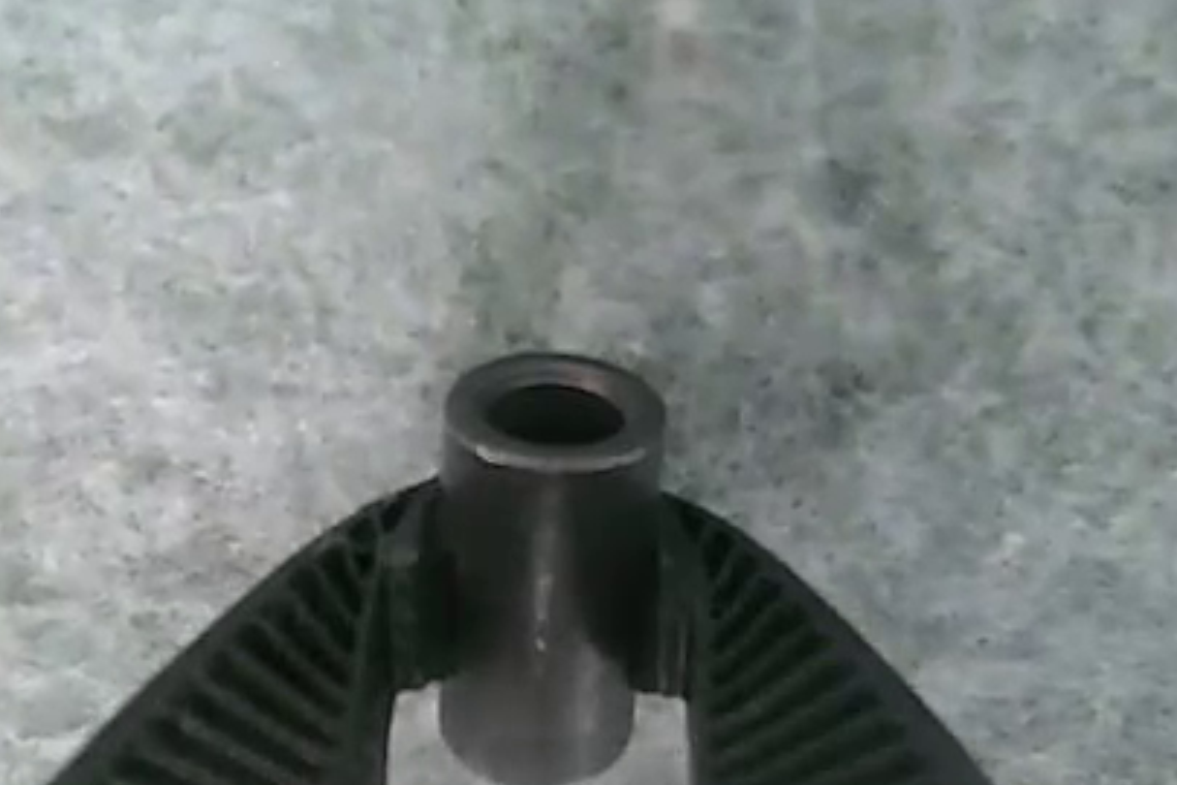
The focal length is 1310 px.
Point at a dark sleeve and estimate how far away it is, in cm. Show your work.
Pixel: (550, 495)
Edge pixels: (417, 572), (661, 569)
Span in the image = sqrt((661 - 417)^2 + (572 - 569)^2) = 244 px
True span: about 2.1 cm
Depth = focal length * true span / span in the image = 1310 * 2.1 / 244 = 11.3 cm
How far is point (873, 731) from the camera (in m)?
0.10
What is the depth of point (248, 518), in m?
0.14
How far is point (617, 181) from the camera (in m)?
0.13
